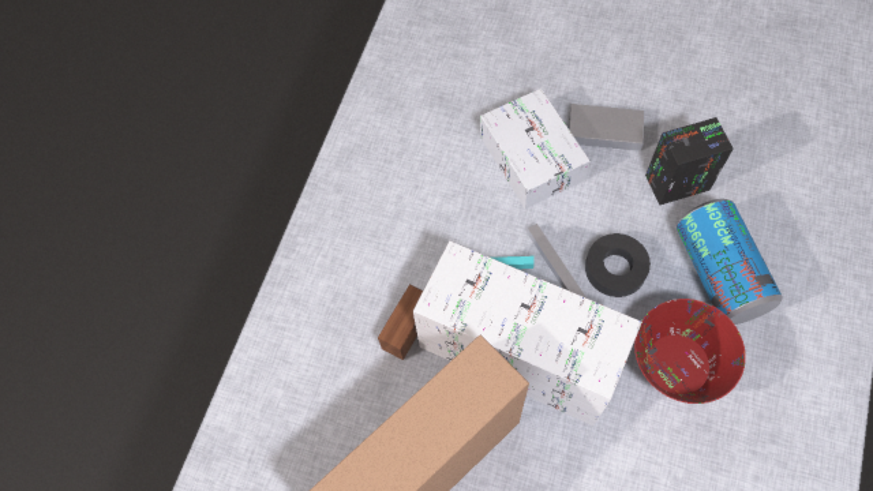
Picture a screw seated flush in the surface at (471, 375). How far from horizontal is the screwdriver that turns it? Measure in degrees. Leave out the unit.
90

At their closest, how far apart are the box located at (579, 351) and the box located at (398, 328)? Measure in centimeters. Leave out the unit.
0.6

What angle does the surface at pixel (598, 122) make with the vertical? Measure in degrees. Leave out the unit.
90

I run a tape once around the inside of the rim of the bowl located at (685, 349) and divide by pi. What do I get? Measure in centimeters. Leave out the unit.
10.6

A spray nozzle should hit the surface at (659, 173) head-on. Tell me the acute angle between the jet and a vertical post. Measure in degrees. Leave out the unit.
90

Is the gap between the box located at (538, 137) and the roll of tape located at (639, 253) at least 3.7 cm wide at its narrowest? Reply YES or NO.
YES.

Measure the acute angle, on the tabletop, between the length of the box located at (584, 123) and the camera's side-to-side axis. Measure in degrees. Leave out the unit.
8

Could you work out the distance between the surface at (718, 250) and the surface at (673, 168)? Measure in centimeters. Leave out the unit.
9.8

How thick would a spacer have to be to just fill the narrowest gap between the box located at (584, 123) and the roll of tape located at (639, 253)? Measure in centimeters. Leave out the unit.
11.9

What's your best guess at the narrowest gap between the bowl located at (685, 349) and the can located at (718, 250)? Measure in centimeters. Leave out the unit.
1.0

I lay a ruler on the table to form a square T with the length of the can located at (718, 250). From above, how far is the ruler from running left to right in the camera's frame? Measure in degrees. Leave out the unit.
12

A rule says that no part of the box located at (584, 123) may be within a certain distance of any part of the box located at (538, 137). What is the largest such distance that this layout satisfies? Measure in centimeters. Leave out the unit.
0.6

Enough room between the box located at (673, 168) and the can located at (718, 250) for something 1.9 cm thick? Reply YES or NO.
YES.

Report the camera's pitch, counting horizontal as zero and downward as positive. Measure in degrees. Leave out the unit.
66

